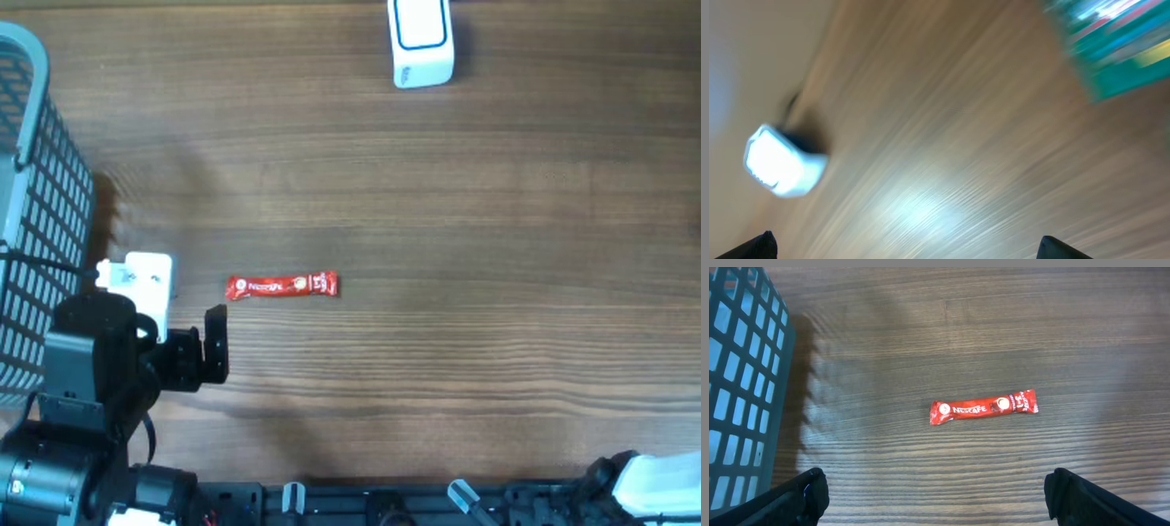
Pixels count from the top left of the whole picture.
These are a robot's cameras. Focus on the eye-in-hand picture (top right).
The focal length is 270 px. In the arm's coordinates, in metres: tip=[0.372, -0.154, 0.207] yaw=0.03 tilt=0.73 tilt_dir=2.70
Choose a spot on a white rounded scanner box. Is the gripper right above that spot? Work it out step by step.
White rounded scanner box: at (783, 162)
Where the gripper would land: (1046, 163)
Gap right in the image ≈ -0.415 m
Gap up in the image ≈ -0.038 m
Image right, in the arm's axes = (cos(yaw), sin(yaw)) = (cos(0.03), sin(0.03)) = (1.000, 0.030)
Image up, in the arm's axes = (-sin(yaw), cos(yaw)) = (-0.030, 1.000)
Move = gap right * image right + gap up * image up = -0.415 * (1.000, 0.030) + (-0.038) * (-0.030, 1.000) = (-0.414, -0.050) m
Target = tip + move = (0.372, -0.154) + (-0.414, -0.050) = (-0.042, -0.204) m
Length of the move = sqrt((-0.414)^2 + (-0.050)^2) = 0.417 m
Lined up (within 0.02 m)? 0.417 >= 0.02, so no
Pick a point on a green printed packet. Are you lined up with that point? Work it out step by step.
Green printed packet: at (1121, 46)
Where the gripper would land: (1046, 163)
Gap right in the image ≈ 0.051 m
Gap up in the image ≈ 0.102 m
Image right, in the arm's axes = (cos(yaw), sin(yaw)) = (cos(0.03), sin(0.03)) = (1.000, 0.030)
Image up, in the arm's axes = (-sin(yaw), cos(yaw)) = (-0.030, 1.000)
Move = gap right * image right + gap up * image up = 0.051 * (1.000, 0.030) + 0.102 * (-0.030, 1.000) = (0.048, 0.104) m
Target = tip + move = (0.372, -0.154) + (0.048, 0.104) = (0.420, -0.050) m
Length of the move = sqrt(0.048^2 + 0.104^2) = 0.115 m
Lined up (within 0.02 m)? 0.115 >= 0.02, so no
